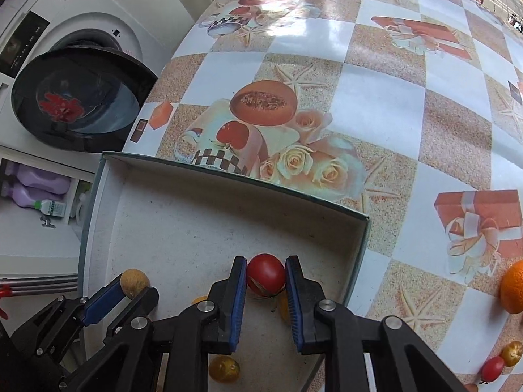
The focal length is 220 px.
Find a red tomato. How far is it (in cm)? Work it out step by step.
Position in the image: (266, 273)
Opposite edges: (266, 253), (266, 298)
Size in the image = 298 − 253 = 45 px
Actual size ≈ 2.5 cm
Depth = focal length × actual size ÷ size in the image = 220 × 2.5 ÷ 45 = 12.2 cm
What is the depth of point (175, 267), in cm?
15.3
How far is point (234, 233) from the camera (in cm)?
14.3
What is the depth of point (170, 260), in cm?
15.5
